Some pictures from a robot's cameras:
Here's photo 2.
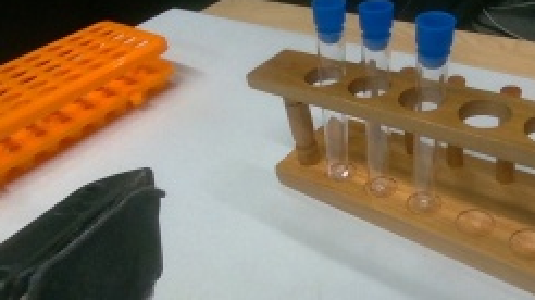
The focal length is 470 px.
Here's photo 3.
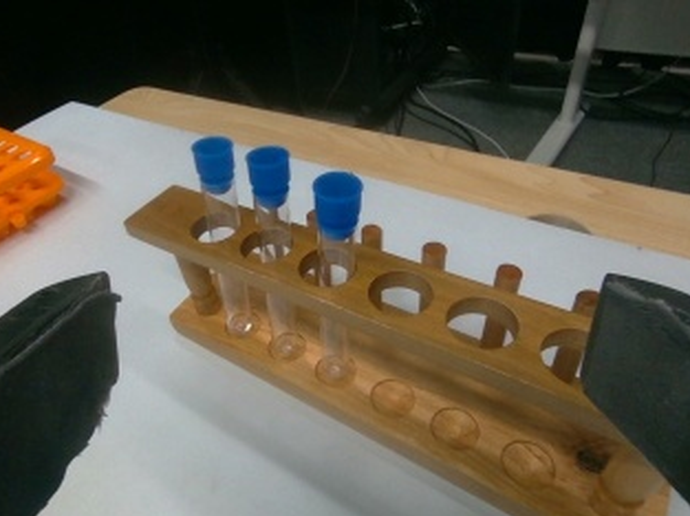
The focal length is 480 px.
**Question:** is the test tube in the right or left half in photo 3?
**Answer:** Left.

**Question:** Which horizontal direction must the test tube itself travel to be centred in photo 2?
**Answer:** Left.

